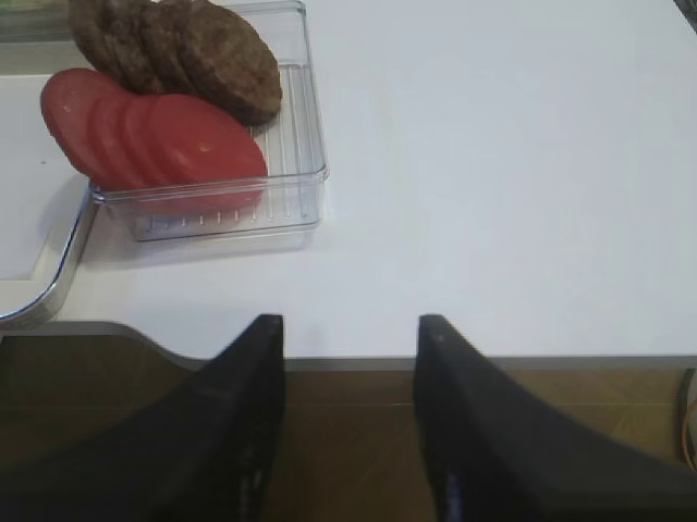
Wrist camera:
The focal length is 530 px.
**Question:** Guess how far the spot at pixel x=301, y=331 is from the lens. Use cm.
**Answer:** 29.8 centimetres

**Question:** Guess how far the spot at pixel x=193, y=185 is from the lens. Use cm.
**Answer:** 29.8 centimetres

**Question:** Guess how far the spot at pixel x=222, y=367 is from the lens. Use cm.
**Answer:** 9.1 centimetres

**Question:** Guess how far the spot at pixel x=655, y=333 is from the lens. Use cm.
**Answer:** 29.7 centimetres

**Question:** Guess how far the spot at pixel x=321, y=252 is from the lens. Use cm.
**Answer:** 33.1 centimetres

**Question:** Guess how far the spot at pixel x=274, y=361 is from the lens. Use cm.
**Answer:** 10.8 centimetres

